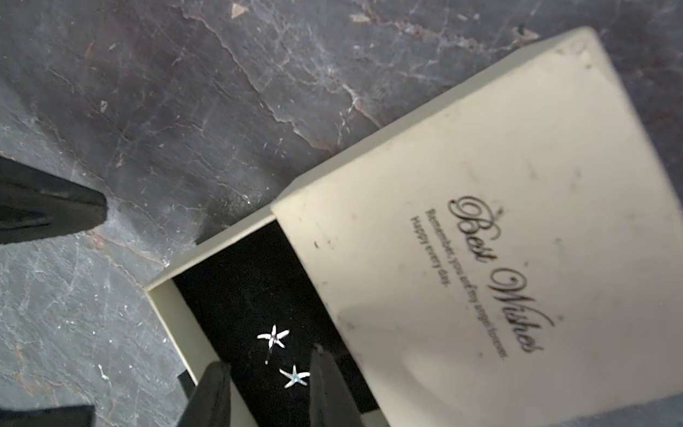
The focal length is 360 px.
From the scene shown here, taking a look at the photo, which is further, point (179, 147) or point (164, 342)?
point (164, 342)

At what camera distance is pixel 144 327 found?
0.514 ft

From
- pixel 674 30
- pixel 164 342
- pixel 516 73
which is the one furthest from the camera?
pixel 164 342

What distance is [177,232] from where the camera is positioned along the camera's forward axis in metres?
0.143

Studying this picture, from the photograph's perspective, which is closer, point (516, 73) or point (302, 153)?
point (516, 73)

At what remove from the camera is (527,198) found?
0.094 metres

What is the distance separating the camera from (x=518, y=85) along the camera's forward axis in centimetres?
8.8

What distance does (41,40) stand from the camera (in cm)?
12.6

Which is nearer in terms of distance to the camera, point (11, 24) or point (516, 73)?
point (516, 73)

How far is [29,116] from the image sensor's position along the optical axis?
5.31 inches

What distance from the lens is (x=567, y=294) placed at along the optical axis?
9.9 centimetres

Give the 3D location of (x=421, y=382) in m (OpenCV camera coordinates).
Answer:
(0.020, 0.042, 0.109)

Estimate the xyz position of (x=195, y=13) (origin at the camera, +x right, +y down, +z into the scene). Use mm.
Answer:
(-53, -68, 120)

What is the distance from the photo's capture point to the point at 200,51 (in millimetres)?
123

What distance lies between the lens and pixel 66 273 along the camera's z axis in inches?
6.05

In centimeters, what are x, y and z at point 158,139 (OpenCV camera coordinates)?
(-7.4, -2.8, 13.3)

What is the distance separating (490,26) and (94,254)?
17.5 centimetres

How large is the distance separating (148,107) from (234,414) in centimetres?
11.2

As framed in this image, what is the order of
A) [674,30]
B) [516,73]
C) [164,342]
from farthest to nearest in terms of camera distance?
[164,342], [674,30], [516,73]

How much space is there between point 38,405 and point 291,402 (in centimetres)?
15.8

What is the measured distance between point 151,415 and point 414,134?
17.3 cm

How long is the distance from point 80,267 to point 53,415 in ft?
0.306
